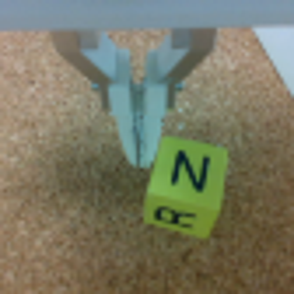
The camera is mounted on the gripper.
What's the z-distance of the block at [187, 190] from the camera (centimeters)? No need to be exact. The camera is 17 centimeters from the block at [187, 190].
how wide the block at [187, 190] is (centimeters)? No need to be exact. Somewhere near 3 centimeters.
